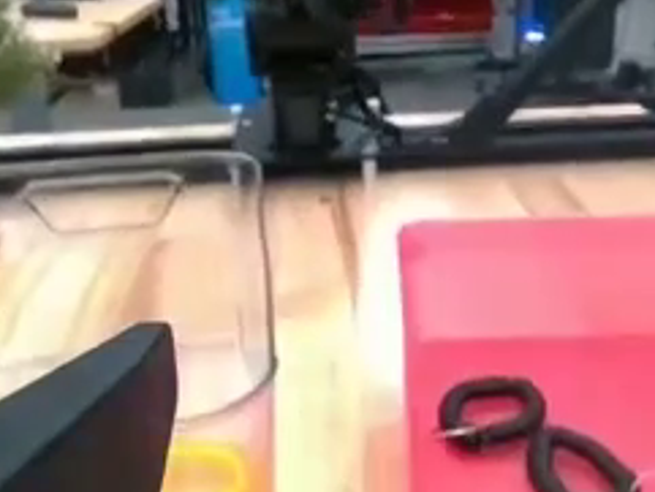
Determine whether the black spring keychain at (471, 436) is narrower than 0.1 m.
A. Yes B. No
A.
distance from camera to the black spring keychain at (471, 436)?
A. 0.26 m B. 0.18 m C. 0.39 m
C.
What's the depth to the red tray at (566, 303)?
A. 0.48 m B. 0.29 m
A.
